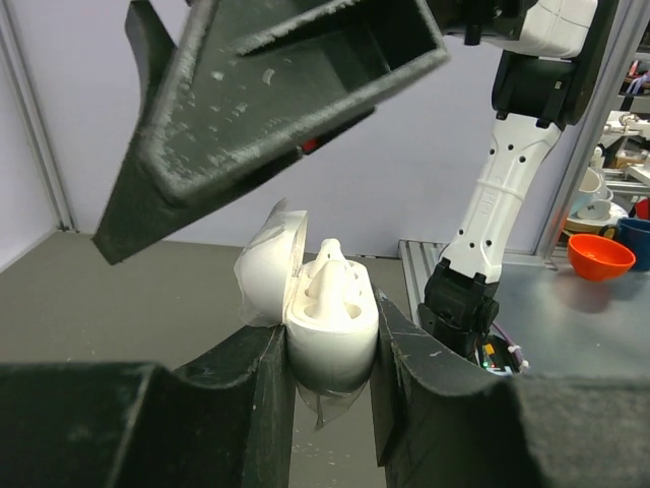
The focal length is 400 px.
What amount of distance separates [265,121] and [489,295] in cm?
45.8

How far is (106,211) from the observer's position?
0.498 ft

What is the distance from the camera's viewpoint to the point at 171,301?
643 millimetres

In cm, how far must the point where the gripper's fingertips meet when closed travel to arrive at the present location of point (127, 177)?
9.4

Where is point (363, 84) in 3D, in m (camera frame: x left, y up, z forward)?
(-0.009, 0.042, 0.103)

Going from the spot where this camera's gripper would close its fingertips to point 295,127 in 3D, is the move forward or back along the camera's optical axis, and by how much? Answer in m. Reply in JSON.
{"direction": "back", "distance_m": 0.060}

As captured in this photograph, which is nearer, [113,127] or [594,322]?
[594,322]

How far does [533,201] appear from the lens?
780 millimetres

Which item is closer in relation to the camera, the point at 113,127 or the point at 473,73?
the point at 473,73

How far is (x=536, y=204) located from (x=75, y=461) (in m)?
0.873

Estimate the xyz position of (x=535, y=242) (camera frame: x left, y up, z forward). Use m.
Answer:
(-0.430, 0.004, 0.825)

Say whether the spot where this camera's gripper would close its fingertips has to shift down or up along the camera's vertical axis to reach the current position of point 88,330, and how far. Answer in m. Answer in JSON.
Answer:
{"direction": "down", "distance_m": 0.107}

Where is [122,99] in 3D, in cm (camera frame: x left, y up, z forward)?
(38.3, 26.8, 72.4)

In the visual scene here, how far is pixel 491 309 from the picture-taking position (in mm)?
485

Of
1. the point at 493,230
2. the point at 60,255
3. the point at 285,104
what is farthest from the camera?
the point at 60,255

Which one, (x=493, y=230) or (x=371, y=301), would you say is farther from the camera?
(x=493, y=230)

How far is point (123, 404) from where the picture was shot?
0.032 m

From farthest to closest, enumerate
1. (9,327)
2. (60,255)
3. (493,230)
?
(60,255) → (9,327) → (493,230)

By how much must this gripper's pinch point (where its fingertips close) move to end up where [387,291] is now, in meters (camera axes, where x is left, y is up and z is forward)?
(-0.100, -0.063, 0.551)

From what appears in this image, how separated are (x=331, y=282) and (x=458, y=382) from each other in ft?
0.218

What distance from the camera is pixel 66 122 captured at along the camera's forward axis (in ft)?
2.466

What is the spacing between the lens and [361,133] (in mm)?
735

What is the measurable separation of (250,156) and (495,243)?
1.438 feet

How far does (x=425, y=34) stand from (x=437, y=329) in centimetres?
48.7

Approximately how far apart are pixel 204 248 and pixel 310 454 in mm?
471

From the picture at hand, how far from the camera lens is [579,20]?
36.3cm

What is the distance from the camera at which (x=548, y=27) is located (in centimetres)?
33.2
